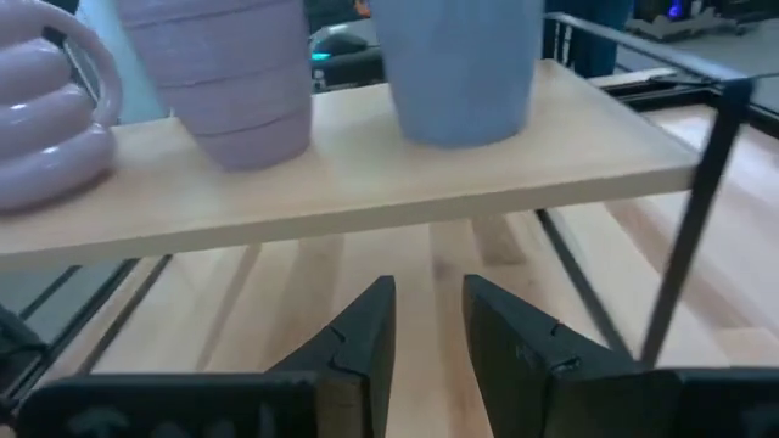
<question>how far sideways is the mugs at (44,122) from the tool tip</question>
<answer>20 centimeters to the left</answer>
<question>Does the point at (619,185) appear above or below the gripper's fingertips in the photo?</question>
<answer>above</answer>
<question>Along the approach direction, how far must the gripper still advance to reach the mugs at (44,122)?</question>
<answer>~12 centimeters</answer>
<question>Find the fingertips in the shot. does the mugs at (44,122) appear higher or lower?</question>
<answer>higher</answer>
